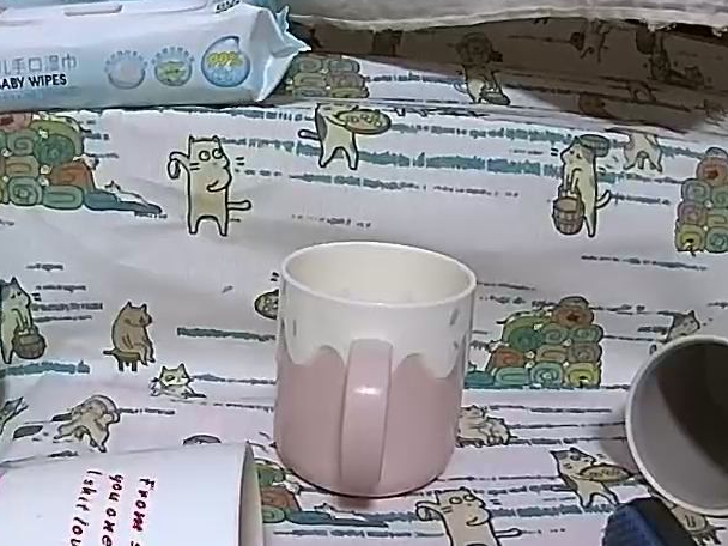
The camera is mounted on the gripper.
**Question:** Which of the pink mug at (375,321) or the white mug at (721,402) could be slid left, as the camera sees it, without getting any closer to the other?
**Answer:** The pink mug.

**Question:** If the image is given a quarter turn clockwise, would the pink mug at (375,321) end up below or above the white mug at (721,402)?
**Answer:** Above.

